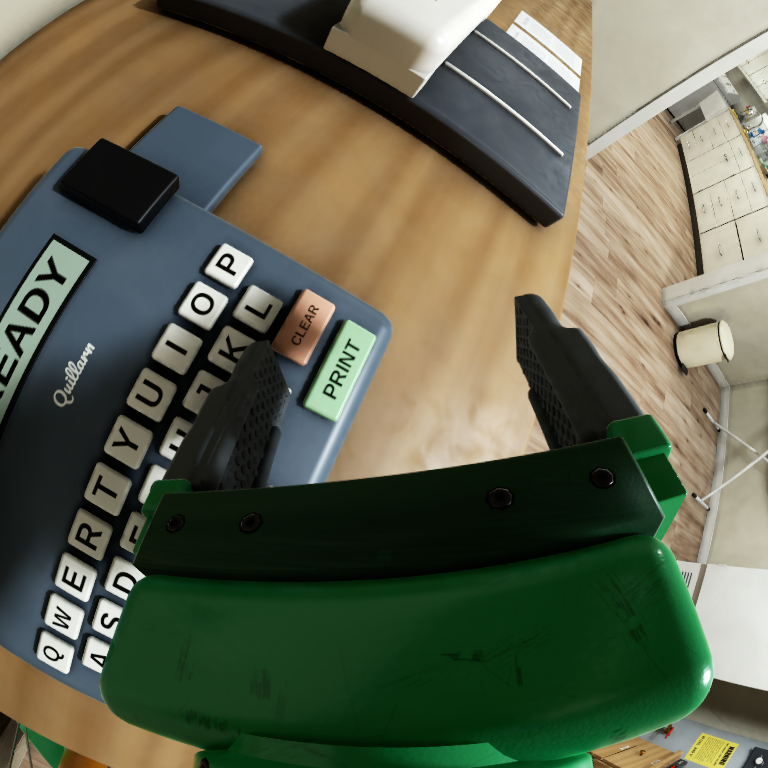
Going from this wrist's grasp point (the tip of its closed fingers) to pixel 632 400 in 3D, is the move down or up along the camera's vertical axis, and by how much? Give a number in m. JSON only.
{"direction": "down", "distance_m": 0.018}

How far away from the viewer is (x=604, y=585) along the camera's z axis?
0.042m

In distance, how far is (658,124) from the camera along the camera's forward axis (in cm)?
302.5

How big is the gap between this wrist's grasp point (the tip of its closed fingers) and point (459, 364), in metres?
0.144

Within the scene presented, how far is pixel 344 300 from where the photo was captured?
0.204 m

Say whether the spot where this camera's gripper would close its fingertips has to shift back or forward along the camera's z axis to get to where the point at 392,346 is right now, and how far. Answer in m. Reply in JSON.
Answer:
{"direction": "forward", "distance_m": 0.114}

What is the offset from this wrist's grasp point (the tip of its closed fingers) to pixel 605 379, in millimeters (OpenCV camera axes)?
(52, 13, -63)

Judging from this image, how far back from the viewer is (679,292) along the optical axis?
76.81 inches

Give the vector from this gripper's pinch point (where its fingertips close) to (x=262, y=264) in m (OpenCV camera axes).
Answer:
(-0.066, -0.046, 0.035)

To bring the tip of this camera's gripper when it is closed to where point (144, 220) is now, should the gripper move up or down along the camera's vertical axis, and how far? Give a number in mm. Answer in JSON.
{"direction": "up", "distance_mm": 65}

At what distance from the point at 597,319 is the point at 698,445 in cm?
138.2

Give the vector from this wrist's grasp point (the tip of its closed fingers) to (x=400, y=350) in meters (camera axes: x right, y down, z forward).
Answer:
(0.007, -0.009, 0.116)

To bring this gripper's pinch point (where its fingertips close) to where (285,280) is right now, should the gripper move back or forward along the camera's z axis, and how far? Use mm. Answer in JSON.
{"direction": "forward", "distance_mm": 39}

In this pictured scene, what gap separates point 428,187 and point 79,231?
26.1cm

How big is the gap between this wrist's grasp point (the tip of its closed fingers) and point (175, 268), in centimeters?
11.5

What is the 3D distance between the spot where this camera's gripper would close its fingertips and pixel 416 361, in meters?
0.121

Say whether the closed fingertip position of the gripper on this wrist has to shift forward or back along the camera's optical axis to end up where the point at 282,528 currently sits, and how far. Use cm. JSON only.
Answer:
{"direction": "back", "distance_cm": 9.0}

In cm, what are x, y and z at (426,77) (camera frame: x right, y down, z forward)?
(3.4, -24.3, 24.7)

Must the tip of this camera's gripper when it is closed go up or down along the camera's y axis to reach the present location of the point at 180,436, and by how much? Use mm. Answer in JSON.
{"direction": "down", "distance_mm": 37}

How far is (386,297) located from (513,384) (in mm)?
124
